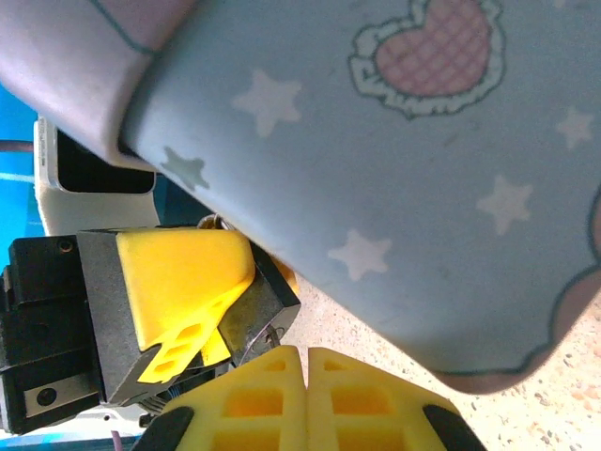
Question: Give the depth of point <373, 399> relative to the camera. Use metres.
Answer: Approximately 0.072 meters.

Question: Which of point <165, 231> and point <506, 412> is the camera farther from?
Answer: Point <506, 412>.

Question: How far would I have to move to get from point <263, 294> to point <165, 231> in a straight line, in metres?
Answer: Approximately 0.033 meters.

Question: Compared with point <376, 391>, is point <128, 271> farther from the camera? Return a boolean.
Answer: True

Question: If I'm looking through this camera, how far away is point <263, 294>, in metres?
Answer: Approximately 0.104 meters.

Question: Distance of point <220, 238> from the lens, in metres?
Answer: Approximately 0.104 meters.

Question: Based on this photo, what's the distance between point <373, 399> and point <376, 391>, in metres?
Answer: Approximately 0.002 meters.

